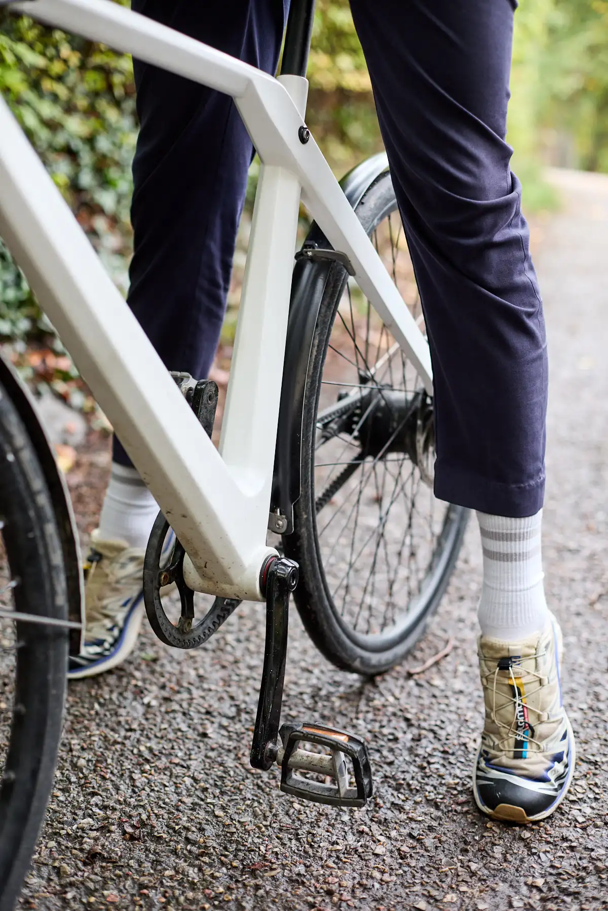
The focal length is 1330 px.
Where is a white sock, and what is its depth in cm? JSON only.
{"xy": [511, 578], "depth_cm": 173.9}
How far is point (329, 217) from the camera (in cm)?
166.6
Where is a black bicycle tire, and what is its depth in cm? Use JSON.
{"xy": [304, 506], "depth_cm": 171.8}
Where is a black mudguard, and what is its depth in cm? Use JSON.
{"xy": [304, 344], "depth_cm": 166.2}
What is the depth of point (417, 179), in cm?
156.1
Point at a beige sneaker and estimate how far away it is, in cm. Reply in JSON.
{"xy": [522, 728], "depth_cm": 173.3}
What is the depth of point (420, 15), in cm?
149.2
